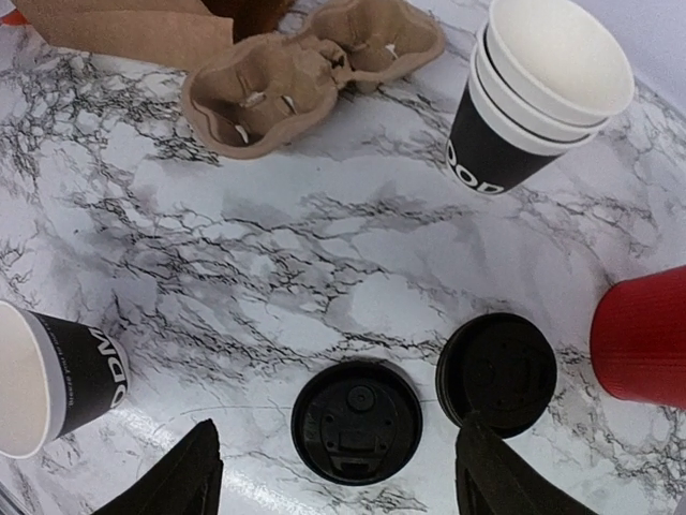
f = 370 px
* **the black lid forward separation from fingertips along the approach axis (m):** 0.090
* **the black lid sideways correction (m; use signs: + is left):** -0.014
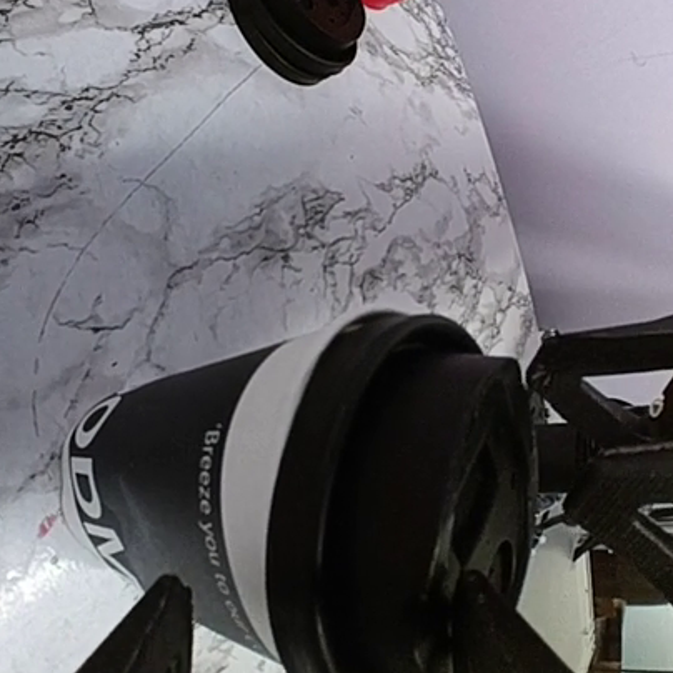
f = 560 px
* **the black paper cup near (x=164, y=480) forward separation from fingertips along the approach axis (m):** 0.019
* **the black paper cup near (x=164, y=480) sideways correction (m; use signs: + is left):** 0.031
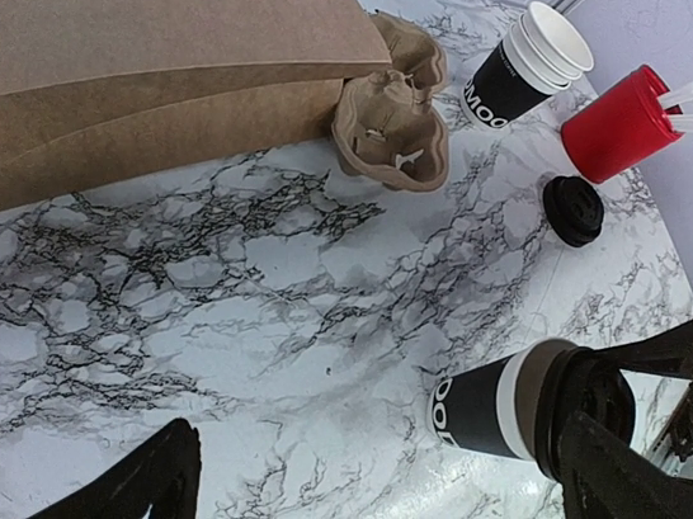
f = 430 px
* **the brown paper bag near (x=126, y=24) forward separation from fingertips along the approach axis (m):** 0.151
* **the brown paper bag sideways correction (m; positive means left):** 0.135
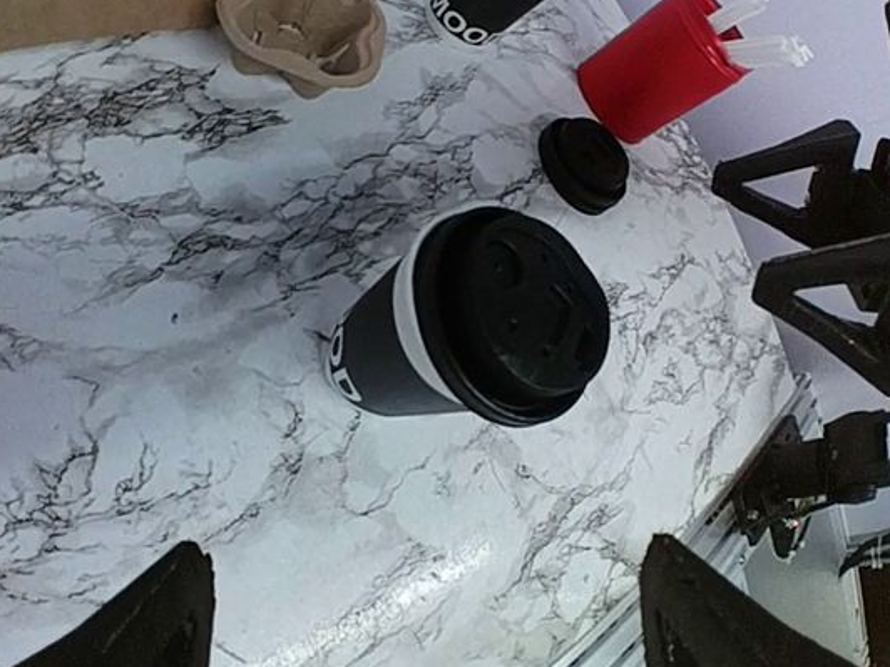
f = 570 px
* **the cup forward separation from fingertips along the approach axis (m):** 0.136
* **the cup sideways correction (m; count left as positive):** 0.019
